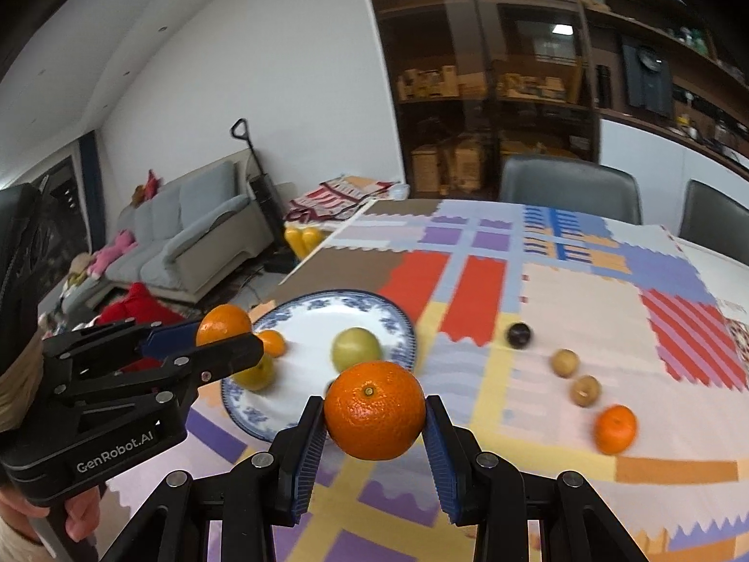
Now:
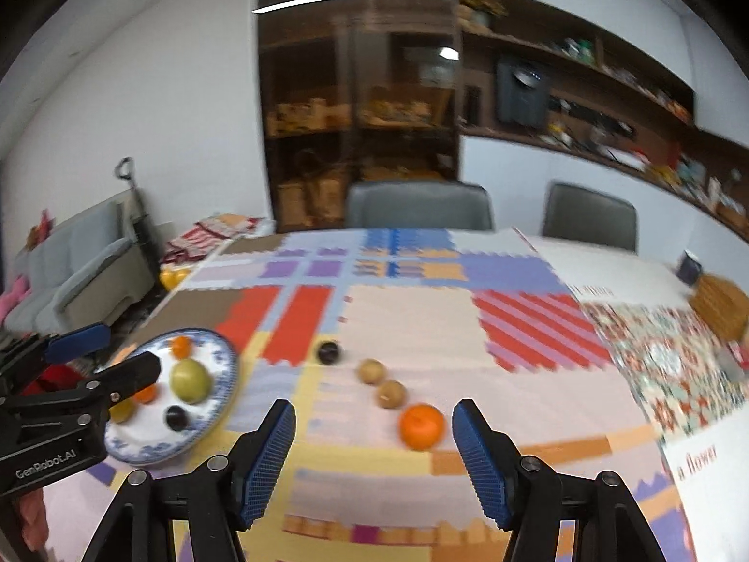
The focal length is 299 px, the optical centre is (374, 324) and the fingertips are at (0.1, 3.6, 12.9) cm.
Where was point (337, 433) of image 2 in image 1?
[531, 428]
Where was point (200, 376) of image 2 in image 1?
[373, 345]
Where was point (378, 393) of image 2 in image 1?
[573, 387]
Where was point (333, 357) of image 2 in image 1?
[525, 340]
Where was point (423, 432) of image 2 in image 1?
[620, 435]
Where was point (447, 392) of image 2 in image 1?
[631, 395]
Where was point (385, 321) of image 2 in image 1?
[566, 308]
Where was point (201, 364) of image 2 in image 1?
[370, 332]
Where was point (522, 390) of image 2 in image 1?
[685, 403]
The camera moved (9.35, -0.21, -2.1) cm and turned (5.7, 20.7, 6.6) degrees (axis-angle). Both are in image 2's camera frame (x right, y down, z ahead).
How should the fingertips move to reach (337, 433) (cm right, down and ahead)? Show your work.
Same point in image 1: (531, 428)
Lens distortion: too large to triangulate
Depth ≈ 25.9 cm
Right of the camera ≈ -3.4 cm
Down from the camera ≈ 10.0 cm
From the fingertips = (right, down, depth) - fingertips = (-3.4, 10.0, 25.9) - (0.1, 3.6, 12.9) = (-3.5, 6.4, 13.0) cm
Would closing now pinch that exact spot? no
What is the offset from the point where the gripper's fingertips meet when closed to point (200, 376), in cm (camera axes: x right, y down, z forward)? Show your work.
Same point in image 1: (373, 345)
Lens distortion: too large to triangulate
Depth ≈ 27.3 cm
Right of the camera ≈ -18.2 cm
Down from the camera ≈ 5.5 cm
From the fingertips = (right, down, depth) - fingertips = (-18.2, 5.5, 27.3) - (0.1, 3.6, 12.9) = (-18.3, 1.9, 14.4) cm
Would closing now pinch that exact spot? no
